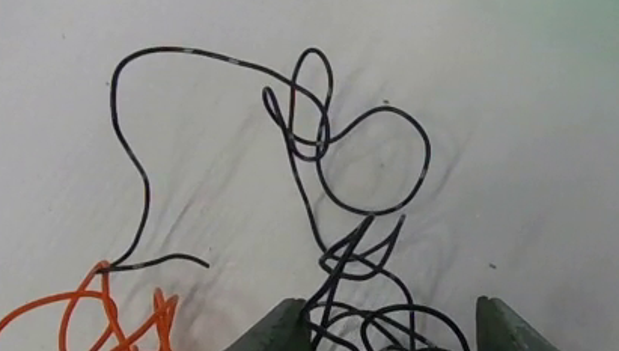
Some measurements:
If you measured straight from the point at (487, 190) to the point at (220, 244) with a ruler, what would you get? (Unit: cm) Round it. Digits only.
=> 9
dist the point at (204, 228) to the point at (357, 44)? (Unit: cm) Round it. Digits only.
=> 8
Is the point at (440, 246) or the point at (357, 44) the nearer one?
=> point at (440, 246)
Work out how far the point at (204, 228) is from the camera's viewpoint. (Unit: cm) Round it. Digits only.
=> 22
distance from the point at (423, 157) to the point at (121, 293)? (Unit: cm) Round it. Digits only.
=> 11
